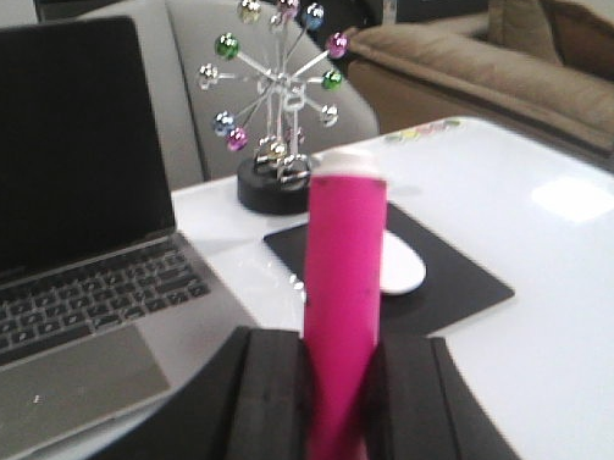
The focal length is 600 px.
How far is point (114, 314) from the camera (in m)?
0.497
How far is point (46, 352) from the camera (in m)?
0.458
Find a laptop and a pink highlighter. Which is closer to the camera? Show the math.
Laptop: pixel (87, 308), depth ≈ 50.3 cm
Pink highlighter: pixel (347, 195), depth ≈ 10.3 cm
Comparison: 10.3 < 50.3
Answer: pink highlighter
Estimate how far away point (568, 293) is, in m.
0.549
